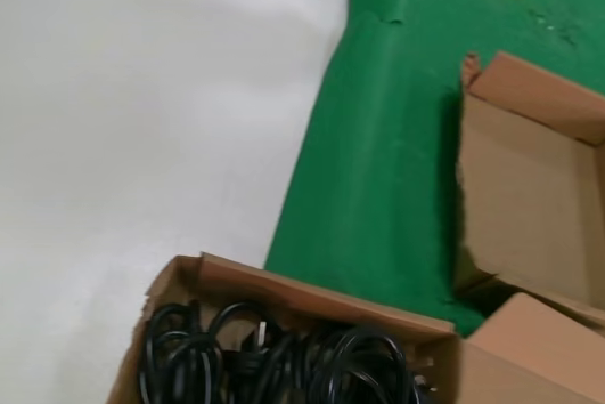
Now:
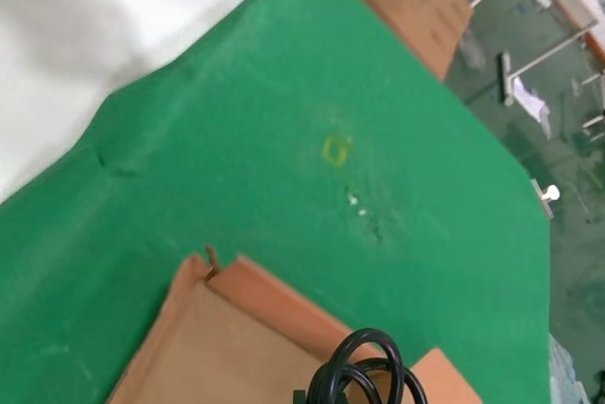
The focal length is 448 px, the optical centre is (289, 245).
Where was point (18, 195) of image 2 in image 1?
[337, 58]
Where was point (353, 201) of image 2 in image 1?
[540, 20]
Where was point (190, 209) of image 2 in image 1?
[433, 48]
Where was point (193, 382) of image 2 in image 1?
[487, 155]
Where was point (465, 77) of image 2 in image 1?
out of view
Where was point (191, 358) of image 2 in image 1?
[479, 140]
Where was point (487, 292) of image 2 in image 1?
out of view
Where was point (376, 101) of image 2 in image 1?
out of view
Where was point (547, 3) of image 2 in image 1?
out of view
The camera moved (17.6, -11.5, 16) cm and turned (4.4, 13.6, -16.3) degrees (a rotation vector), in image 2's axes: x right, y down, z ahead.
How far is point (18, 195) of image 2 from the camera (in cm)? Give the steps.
Same point in image 1: (337, 58)
Lens distortion: small
Without the rotation = (337, 58) rotated by (-4.4, -13.6, 16.3) degrees = (276, 104)
Shift in x = 276 - 18 = 258 px
Pixels from centre = 276 - 289 = -13 px
Depth = (focal length * move right - pixels from centre * move ahead) / shift = (448 * 17.6 - (-13) * 16) / 258 = (7884.8 - (-208)) / 258 = 8092.8 / 258 = 31.4 cm
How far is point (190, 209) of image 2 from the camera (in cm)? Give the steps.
Same point in image 1: (433, 48)
Lens distortion: small
Without the rotation = (433, 48) rotated by (-4.4, -13.6, 16.3) degrees = (361, 127)
Shift in x = 361 - 190 = 171 px
Pixels from centre = 361 - 289 = 72 px
Depth = (focal length * move right - pixels from centre * move ahead) / shift = (448 * 17.6 - 72 * 16) / 171 = (7884.8 - 1152) / 171 = 6732.8 / 171 = 39.4 cm
